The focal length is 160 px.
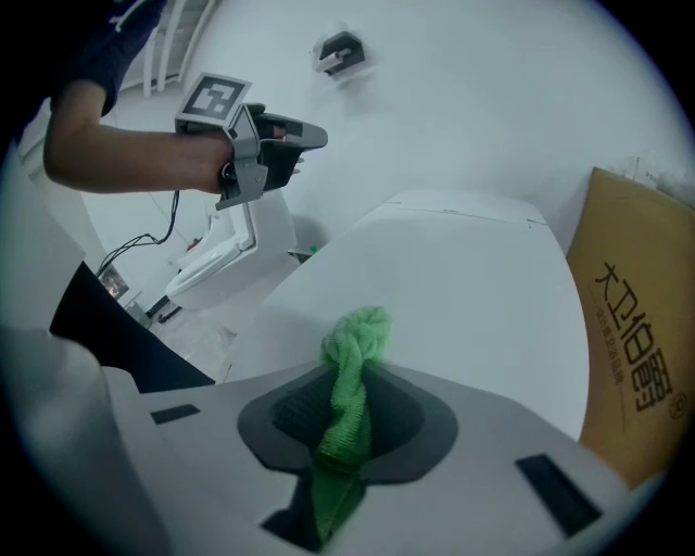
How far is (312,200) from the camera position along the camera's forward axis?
3.106 ft

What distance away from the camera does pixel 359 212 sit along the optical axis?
2.679 ft

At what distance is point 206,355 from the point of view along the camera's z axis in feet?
2.681

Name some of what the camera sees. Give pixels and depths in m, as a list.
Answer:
- cloth [349, 380]: 0.096 m
- toilet lid [455, 272]: 0.187 m

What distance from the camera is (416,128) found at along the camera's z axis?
452 millimetres

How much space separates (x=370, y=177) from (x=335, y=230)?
40.7cm

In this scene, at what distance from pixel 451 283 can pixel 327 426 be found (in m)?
0.183

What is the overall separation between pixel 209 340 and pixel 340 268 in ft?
4.068

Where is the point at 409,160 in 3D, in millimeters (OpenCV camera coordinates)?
(233, -453, 540)

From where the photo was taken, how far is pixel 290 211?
112.4cm

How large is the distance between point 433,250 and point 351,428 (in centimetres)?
23.9

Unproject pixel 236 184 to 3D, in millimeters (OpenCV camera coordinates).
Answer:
(-140, -115, 164)

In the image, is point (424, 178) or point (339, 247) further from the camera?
point (424, 178)

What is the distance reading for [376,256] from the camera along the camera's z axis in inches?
9.98

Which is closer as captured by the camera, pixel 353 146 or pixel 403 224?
pixel 403 224

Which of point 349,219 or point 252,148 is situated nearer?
point 252,148

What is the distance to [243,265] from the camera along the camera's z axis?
75.1 cm

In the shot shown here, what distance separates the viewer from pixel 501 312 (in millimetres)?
129
